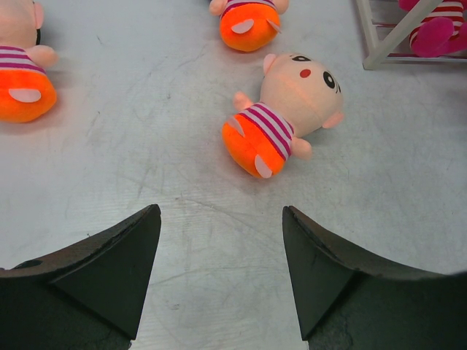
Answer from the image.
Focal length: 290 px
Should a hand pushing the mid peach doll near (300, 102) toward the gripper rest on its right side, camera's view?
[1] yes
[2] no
1
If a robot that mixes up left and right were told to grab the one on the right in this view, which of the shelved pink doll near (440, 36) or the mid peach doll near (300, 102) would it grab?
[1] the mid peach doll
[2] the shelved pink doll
1
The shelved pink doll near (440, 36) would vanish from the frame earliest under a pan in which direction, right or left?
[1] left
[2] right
1
